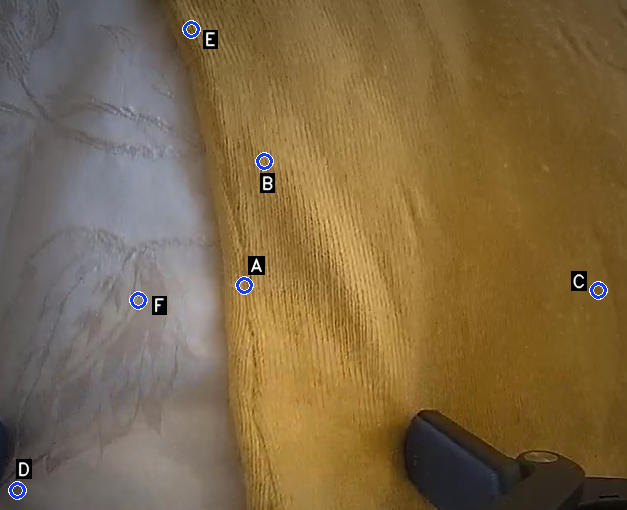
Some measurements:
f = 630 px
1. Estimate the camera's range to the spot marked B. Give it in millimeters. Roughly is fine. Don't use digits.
One hundred forty-six millimetres.
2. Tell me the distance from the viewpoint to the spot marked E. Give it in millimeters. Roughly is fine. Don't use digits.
One hundred fifty-nine millimetres.
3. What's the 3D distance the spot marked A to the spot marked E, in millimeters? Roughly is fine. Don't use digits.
Seventy-five millimetres.
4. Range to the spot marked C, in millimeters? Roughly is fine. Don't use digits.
One hundred forty-nine millimetres.
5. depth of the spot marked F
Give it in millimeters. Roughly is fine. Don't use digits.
One hundred twenty-seven millimetres.
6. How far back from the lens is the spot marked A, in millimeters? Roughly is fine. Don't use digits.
One hundred thirty-two millimetres.
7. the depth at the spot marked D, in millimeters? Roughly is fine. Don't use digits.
One hundred six millimetres.
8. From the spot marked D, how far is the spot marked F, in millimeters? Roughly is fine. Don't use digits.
Forty-seven millimetres.
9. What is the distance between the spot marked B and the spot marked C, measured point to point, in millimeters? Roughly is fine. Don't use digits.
Ninety millimetres.
